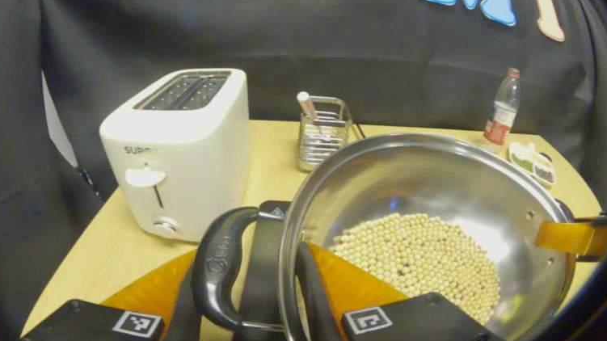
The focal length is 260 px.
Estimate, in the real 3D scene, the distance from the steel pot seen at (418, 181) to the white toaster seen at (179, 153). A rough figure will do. About 22 centimetres
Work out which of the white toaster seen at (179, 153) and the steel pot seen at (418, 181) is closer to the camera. The white toaster
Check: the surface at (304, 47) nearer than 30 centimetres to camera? Nope
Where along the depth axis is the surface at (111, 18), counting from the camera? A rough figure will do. About 34 centimetres
